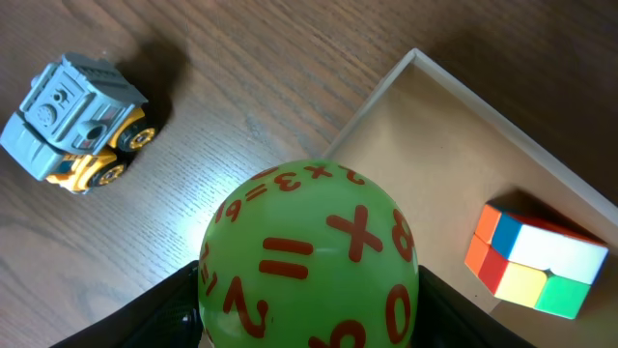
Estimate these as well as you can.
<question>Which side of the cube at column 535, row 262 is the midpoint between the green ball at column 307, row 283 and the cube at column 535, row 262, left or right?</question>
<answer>Left</answer>
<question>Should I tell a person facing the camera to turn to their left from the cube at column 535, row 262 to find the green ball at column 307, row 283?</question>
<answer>No</answer>
